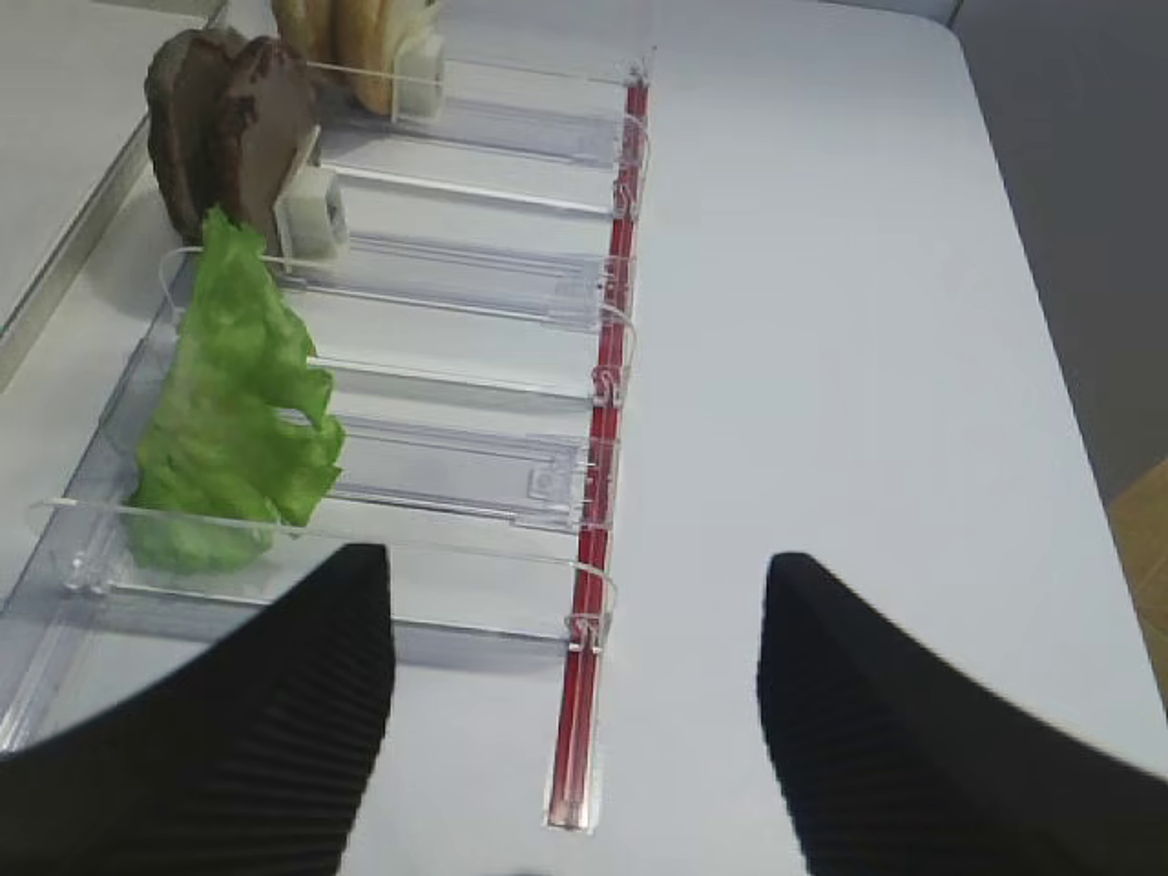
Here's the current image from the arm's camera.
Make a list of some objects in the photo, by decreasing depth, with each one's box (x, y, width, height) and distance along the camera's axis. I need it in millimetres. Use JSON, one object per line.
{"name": "bread slice", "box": [334, 0, 99, 115], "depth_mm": 398}
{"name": "clear acrylic rack", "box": [0, 0, 652, 830], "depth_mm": 382}
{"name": "green lettuce leaf", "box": [128, 208, 217, 365], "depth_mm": 267}

